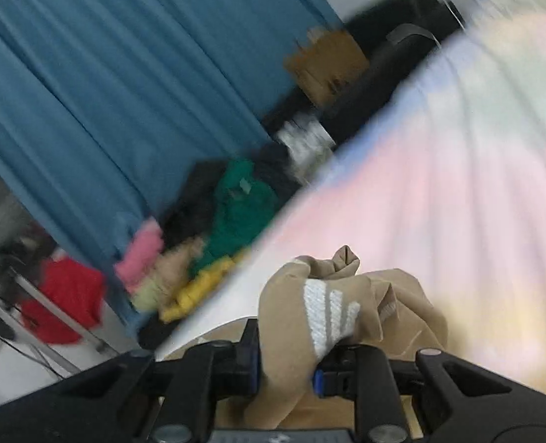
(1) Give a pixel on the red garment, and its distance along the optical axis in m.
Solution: <65, 301>, 1.07 metres
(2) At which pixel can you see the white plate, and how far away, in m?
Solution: No white plate visible
